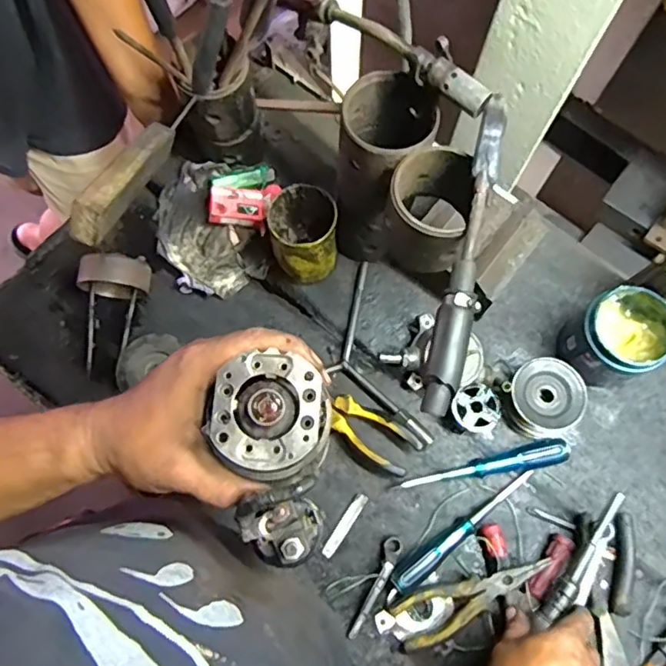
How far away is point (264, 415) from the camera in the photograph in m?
0.34

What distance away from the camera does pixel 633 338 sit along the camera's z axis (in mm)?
650

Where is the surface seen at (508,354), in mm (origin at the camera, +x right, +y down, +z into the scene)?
(213, 27, 701)

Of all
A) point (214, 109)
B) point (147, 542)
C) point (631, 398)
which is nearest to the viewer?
point (147, 542)

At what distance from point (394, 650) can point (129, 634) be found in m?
0.40

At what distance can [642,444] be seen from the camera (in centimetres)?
66.9

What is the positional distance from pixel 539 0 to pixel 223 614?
708mm

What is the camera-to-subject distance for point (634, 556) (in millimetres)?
627

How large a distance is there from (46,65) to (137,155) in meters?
0.47

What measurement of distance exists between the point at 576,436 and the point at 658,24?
6.768ft

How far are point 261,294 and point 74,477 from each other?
0.39m

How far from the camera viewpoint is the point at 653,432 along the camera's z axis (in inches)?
26.51

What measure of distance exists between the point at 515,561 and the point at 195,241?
1.736 feet

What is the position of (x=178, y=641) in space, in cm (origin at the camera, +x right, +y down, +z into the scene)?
(-8.2, 16.4, 30.9)

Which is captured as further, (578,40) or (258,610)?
(578,40)

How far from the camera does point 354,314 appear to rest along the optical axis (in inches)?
27.82

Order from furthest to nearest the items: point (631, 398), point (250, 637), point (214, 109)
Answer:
point (631, 398) > point (214, 109) > point (250, 637)

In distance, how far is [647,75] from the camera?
7.042 feet

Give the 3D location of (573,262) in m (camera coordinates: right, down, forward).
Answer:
(0.300, -0.088, 0.725)

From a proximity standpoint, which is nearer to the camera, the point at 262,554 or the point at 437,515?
the point at 262,554

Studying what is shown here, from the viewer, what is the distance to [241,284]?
28.48 inches

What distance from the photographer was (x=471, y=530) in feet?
2.07

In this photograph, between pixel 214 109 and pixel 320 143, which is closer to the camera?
pixel 214 109
